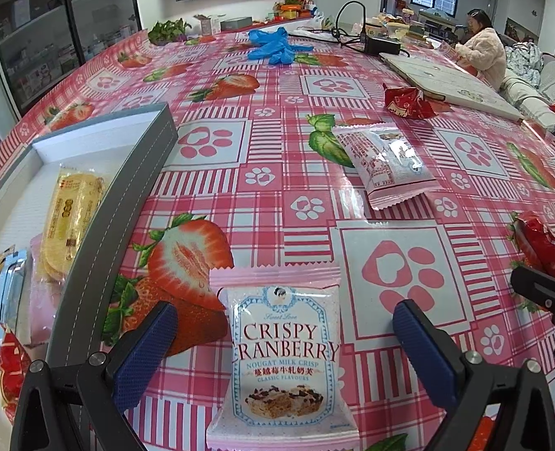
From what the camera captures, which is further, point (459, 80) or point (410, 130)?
point (459, 80)

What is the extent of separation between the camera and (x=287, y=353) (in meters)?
0.082

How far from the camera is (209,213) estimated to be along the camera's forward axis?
15.0 centimetres

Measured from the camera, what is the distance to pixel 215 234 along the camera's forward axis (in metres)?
0.140

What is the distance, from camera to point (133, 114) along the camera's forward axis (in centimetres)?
17.7

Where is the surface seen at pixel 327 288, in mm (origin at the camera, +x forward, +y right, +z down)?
(102, 21, 26)

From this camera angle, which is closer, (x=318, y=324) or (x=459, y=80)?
(x=318, y=324)

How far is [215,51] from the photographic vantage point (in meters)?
0.408

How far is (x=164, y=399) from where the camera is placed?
0.086 metres

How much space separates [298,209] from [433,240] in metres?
0.084

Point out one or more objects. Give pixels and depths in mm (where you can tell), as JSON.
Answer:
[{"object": "grey-rimmed tray", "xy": [124, 196], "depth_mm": 129}, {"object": "cream fleece", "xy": [482, 56]}, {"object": "crumpled red wrapper", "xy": [408, 103], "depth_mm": 205}, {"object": "white folded board", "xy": [449, 83], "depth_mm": 291}, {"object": "yellow cracker pack", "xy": [68, 217], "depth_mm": 116}, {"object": "pink Crispy Cranberry packet", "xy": [286, 359], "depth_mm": 81}]

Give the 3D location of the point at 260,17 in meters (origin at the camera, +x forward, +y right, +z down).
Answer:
(2.214, -0.217, -2.380)

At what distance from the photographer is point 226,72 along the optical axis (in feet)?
1.001

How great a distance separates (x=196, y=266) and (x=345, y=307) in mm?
77

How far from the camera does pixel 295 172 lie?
0.555 ft

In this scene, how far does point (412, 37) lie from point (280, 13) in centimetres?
230.3

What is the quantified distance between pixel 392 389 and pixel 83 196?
200 mm

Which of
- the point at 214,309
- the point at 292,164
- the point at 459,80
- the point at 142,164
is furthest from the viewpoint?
the point at 459,80
